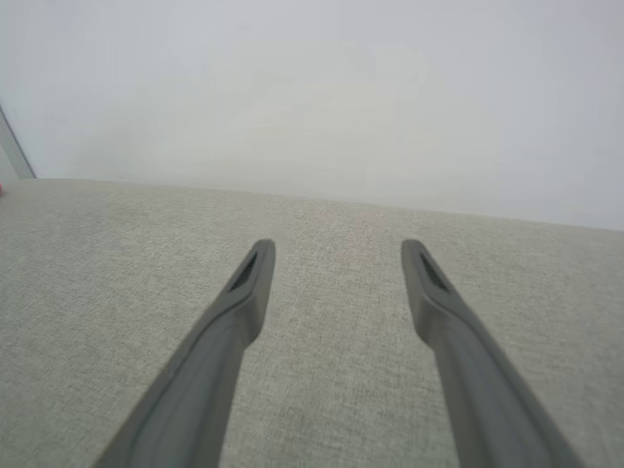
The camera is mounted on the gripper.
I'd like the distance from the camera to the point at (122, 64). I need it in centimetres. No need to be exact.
56 cm
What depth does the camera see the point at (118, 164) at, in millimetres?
685 mm
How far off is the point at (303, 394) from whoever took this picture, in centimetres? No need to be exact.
16 cm
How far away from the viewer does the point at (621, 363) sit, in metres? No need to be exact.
0.16 m
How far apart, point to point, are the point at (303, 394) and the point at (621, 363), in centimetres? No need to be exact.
17 cm
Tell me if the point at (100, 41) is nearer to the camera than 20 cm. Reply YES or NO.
NO
